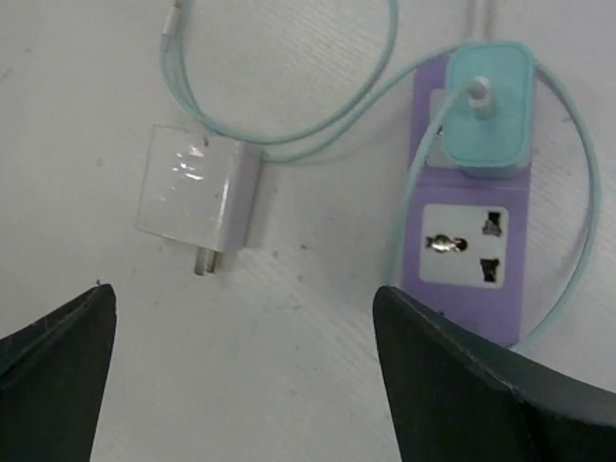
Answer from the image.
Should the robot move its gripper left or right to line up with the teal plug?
Right.
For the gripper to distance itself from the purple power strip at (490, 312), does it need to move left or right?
Left.
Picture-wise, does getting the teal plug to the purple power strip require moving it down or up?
Down.
